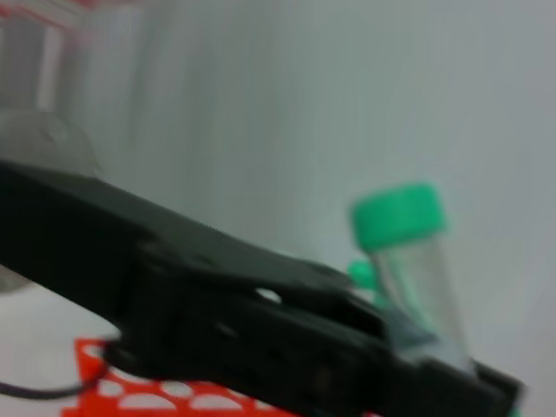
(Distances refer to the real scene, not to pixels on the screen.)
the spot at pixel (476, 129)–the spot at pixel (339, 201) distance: 18.1 centimetres
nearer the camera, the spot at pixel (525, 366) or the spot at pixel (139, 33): The spot at pixel (525, 366)
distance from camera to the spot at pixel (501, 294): 55.7 centimetres
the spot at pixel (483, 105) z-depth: 57.8 centimetres
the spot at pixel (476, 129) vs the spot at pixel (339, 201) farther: The spot at pixel (339, 201)
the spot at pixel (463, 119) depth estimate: 59.5 centimetres
